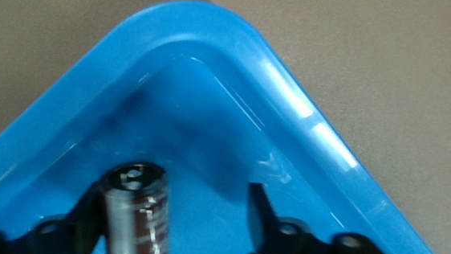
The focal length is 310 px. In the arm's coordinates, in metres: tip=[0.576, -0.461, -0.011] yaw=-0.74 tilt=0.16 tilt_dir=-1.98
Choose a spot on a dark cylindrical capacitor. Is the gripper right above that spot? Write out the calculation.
Dark cylindrical capacitor: at (136, 226)
Spot straight below the gripper: (177, 205)
Gap right in the image ≈ -0.016 m
Gap up in the image ≈ 0.016 m, after correcting for the viewing angle (in raw pixels, the point is below the landing spot)
Image right, in the arm's axes = (cos(yaw), sin(yaw)) = (cos(-0.74), sin(-0.74)) = (0.738, -0.674)
Image up, in the arm's axes = (-sin(yaw), cos(yaw)) = (0.674, 0.738)
Move = gap right × image right + gap up × image up = -0.016 × (0.738, -0.674) + 0.016 × (0.674, 0.738) = (-0.001, 0.023) m
New position = tip + move = (0.576, -0.461) + (-0.001, 0.023) = (0.575, -0.438) m
Distance to move = √((-0.001)² + 0.023²) = 0.023 m
Lined up (within 0.02 m)? 0.023 ≥ 0.02, so no
